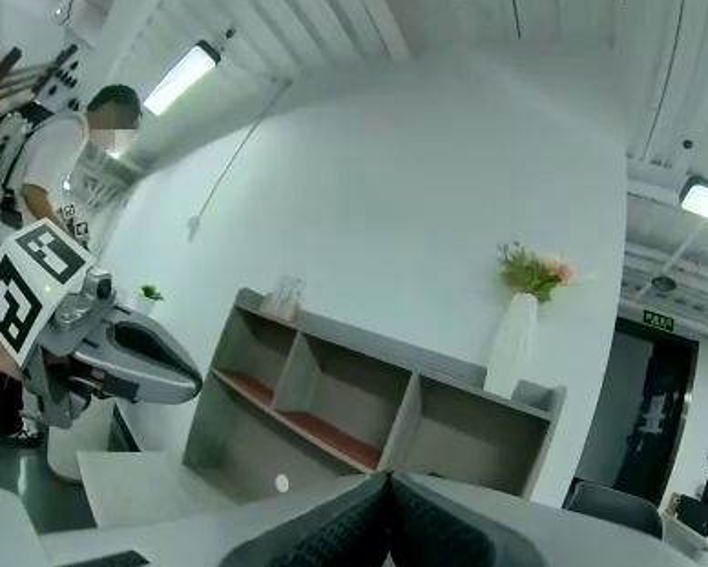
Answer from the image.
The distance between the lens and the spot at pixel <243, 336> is 871 mm.
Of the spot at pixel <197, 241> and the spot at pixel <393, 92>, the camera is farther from the spot at pixel <197, 241>.
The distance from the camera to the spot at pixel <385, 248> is 804 mm.
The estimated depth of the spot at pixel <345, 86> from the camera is 1423 mm.
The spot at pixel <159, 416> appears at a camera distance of 1137 mm.
